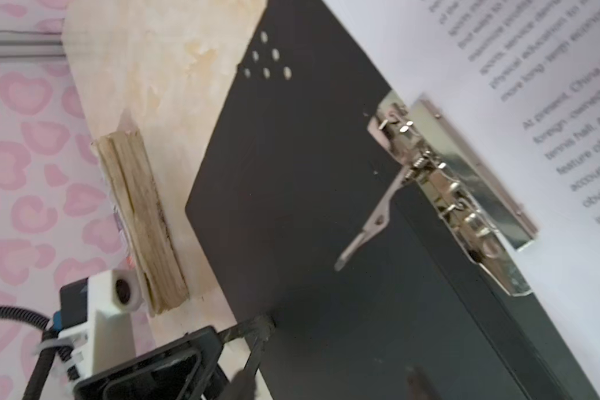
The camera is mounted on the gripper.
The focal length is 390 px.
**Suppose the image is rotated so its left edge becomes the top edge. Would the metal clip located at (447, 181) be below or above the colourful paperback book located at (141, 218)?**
Below

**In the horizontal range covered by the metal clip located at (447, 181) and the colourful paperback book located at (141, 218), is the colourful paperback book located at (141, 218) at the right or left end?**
Left

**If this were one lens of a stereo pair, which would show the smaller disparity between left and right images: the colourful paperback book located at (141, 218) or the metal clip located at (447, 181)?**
The colourful paperback book

